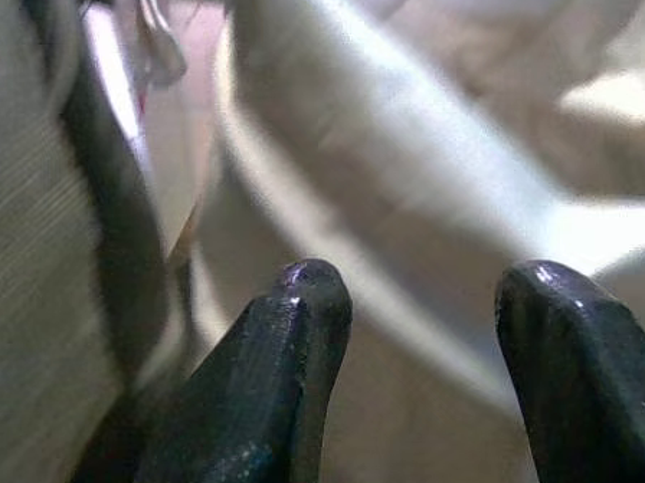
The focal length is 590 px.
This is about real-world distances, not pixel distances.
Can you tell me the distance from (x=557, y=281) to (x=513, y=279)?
0.52 inches

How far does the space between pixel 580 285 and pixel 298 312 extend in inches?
1.60

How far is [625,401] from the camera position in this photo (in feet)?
0.198

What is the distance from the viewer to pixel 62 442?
17.1 cm

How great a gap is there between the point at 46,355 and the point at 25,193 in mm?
44

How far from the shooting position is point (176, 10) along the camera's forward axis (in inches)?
22.36

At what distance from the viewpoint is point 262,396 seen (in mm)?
63

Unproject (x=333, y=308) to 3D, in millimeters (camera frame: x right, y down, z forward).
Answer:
(2, 11, 93)

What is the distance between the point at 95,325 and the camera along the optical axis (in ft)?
0.620

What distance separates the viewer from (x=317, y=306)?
3.19 inches

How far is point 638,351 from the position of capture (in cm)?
6.5

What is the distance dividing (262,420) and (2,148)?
0.360ft

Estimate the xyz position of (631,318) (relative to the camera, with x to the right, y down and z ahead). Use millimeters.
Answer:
(40, 10, 73)

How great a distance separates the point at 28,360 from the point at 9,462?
0.024m

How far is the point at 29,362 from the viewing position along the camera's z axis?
153mm

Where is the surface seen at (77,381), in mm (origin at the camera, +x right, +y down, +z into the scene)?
(-71, 41, 178)

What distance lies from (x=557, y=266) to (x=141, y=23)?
535mm

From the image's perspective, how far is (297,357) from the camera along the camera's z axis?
0.225 ft
